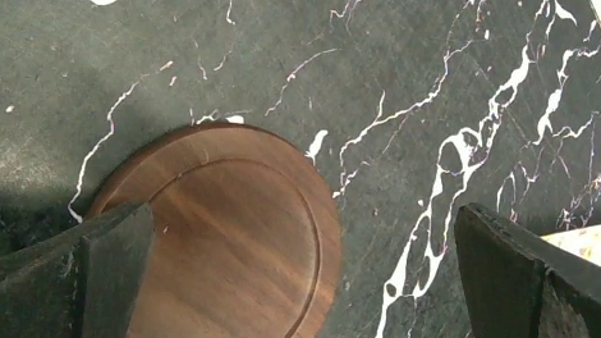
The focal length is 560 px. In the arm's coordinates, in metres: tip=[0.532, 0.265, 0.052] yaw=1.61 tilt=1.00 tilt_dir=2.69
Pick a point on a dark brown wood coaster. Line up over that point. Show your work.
Dark brown wood coaster: pixel (224, 264)
Where the gripper would land: (248, 202)
Offset right in the image ~ -0.008 m
Offset up in the image ~ -0.018 m
Image right, in the arm's axes = (cos(yaw), sin(yaw)) = (cos(1.61), sin(1.61)) = (-0.039, 0.999)
Image up, in the arm's axes = (-sin(yaw), cos(yaw)) = (-0.999, -0.039)
Move = offset right * image right + offset up * image up = -0.008 * (-0.039, 0.999) + (-0.018) * (-0.999, -0.039) = (0.018, -0.007) m
New position = tip + move = (0.532, 0.265) + (0.018, -0.007) = (0.550, 0.258) m
Length of the move = sqrt(0.018**2 + (-0.007)**2) = 0.019 m
Already lined up (within 0.02 m)? 0.019 < 0.02, so yes
